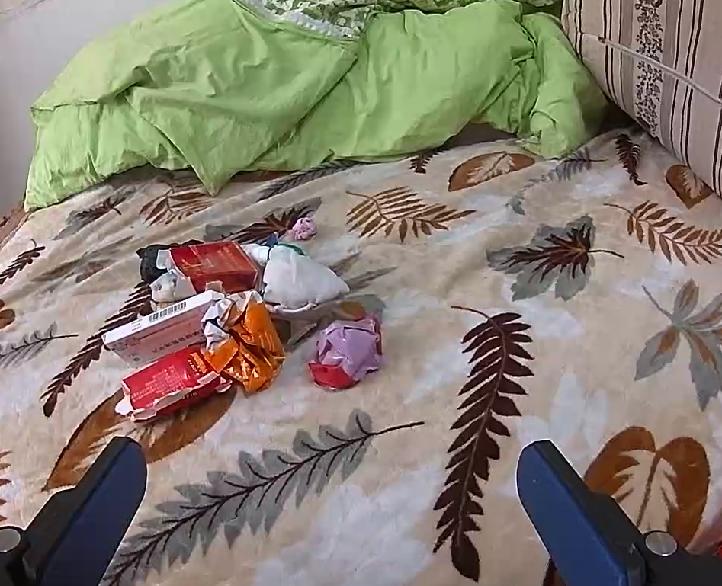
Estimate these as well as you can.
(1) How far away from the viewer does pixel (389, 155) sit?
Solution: about 73.7 centimeters
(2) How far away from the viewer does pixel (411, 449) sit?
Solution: about 30.3 centimeters
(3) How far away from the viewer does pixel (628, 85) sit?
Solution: about 61.2 centimeters
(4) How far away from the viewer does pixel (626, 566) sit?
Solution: about 6.3 centimeters
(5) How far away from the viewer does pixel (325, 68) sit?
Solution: about 70.5 centimeters
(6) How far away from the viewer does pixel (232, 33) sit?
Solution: about 68.5 centimeters
